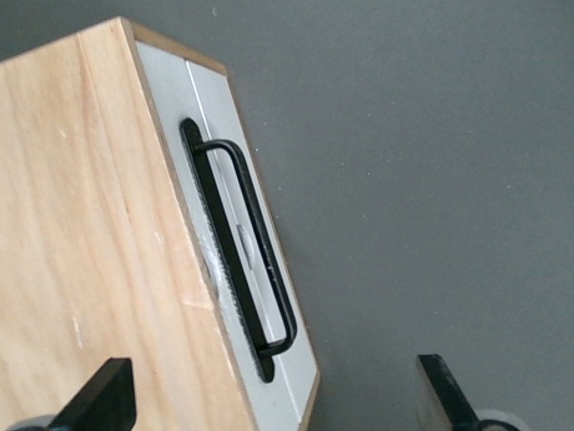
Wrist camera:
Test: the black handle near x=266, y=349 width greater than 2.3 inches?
Nope.
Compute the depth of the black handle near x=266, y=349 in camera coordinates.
14.3 inches.
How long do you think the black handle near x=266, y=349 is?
6.5 inches.
